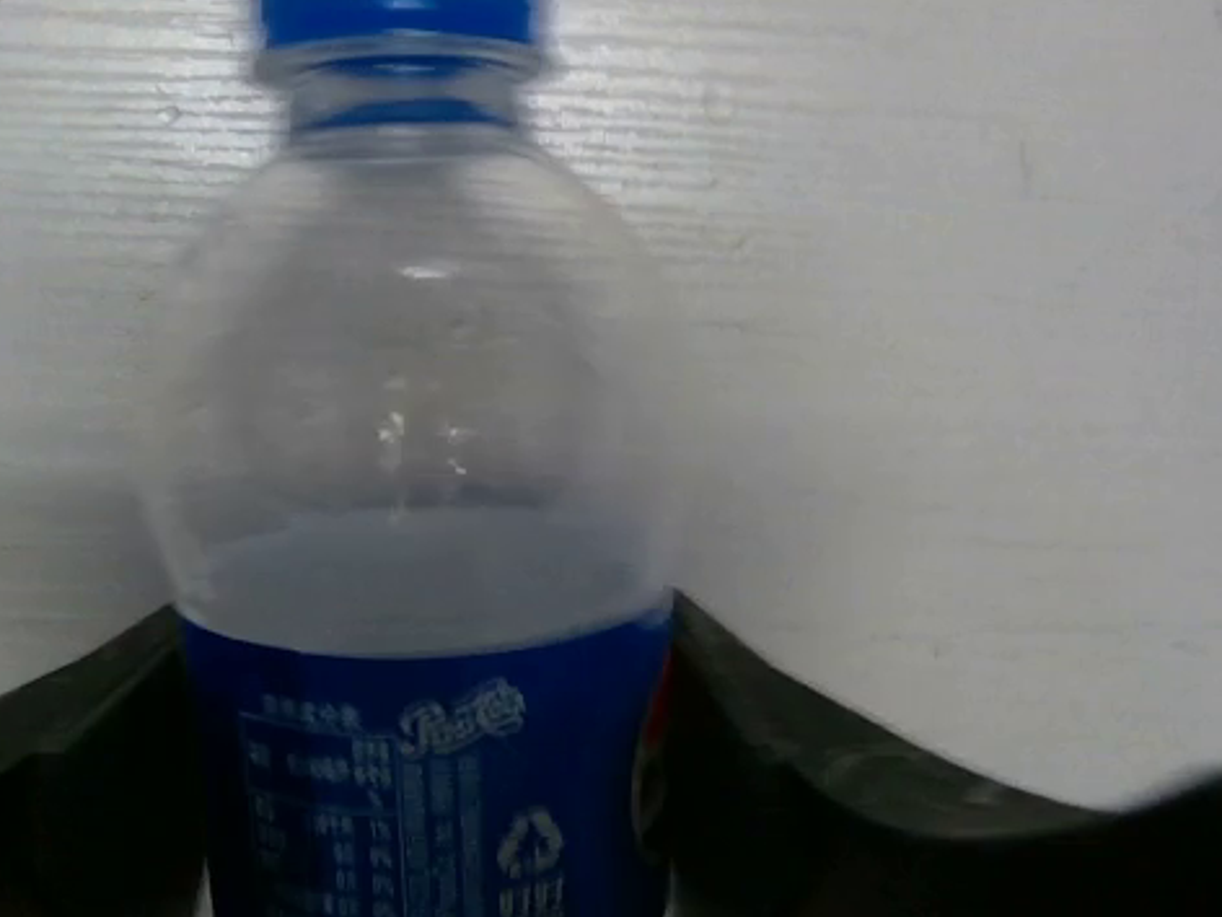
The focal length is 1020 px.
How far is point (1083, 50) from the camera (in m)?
0.14
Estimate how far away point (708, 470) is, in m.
0.15
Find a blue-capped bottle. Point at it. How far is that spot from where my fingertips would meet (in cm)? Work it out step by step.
Where the fingertips would meet: at (440, 608), depth ≈ 14.9 cm
Blue-capped bottle: at (436, 871), depth ≈ 10.2 cm
Forward = object depth − fingertip depth = 10.2 − 14.9 = -4.7 cm
Right of the fingertips ≈ 0.1 cm
Down from the fingertips ≈ 2.1 cm
Distance = √(forward² + right² + down²) = √((-4.7)² + 0.1² + 2.1²) = 5.1 cm
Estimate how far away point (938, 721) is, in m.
0.17
